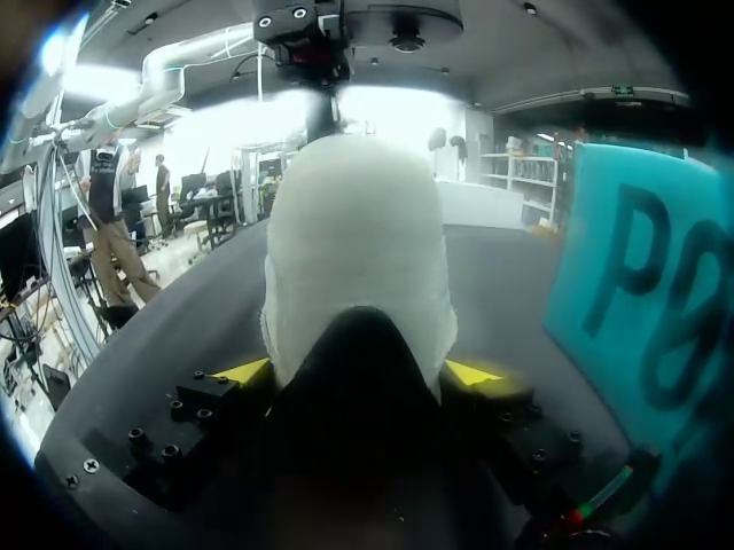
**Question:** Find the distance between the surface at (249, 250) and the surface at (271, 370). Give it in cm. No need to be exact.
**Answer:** ~29 cm.

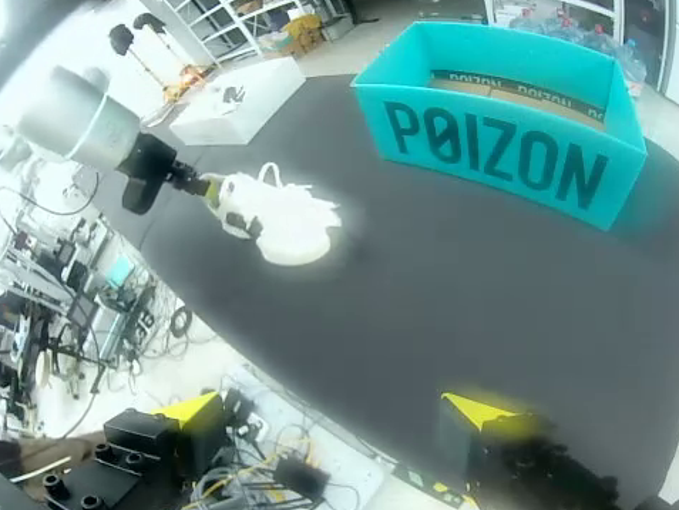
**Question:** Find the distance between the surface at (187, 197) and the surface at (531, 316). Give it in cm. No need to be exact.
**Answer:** ~80 cm.

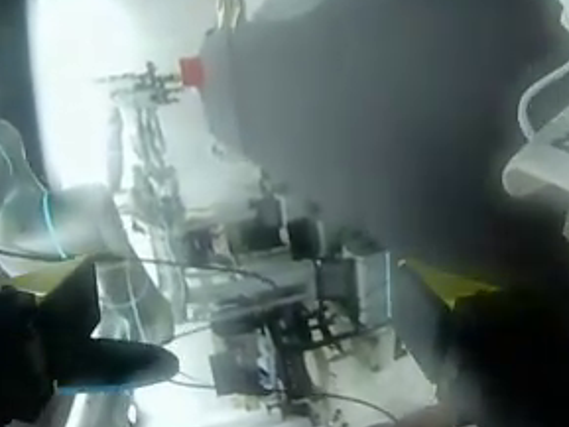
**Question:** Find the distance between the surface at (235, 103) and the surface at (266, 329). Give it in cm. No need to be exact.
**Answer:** ~126 cm.

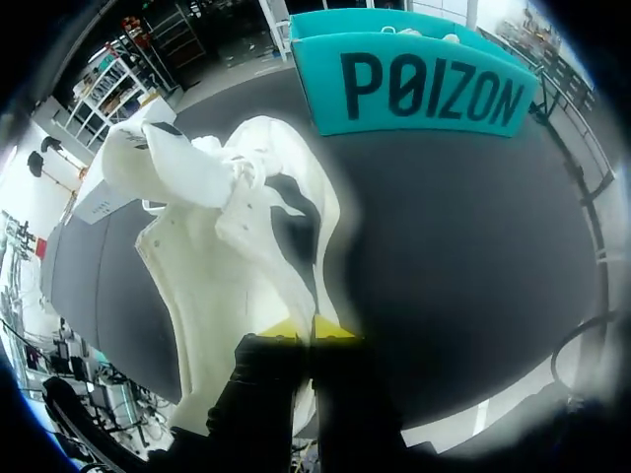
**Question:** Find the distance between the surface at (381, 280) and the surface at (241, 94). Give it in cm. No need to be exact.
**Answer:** ~50 cm.

